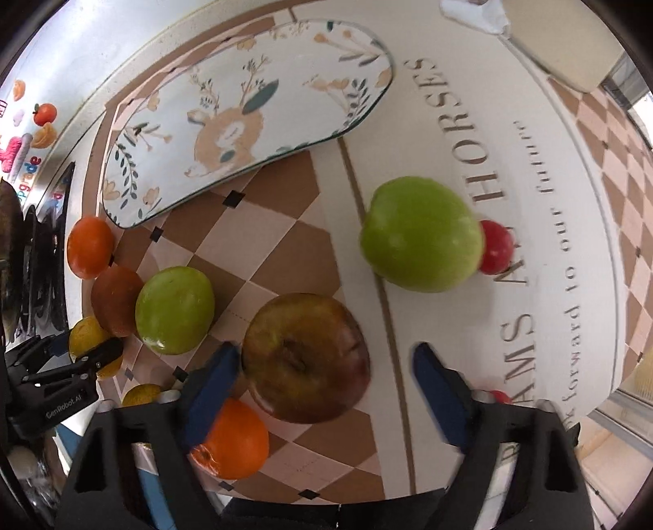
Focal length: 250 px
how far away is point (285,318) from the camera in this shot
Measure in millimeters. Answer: 103 millimeters
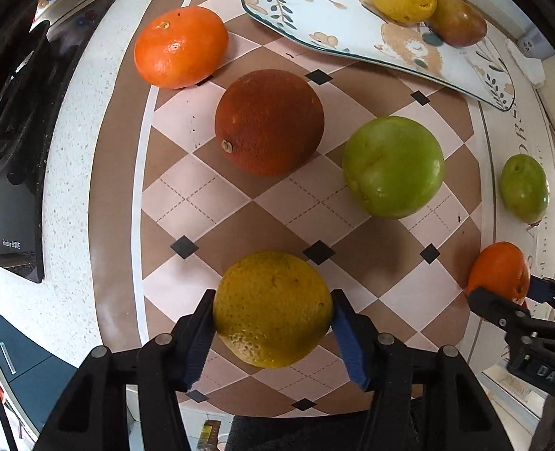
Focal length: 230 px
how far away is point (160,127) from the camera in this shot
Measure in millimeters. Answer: 136 millimeters
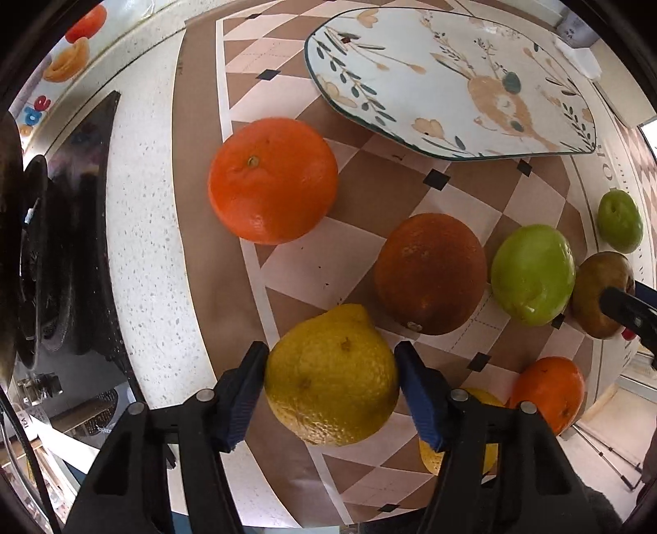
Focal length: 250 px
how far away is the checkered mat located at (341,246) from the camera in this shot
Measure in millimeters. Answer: 123 millimeters
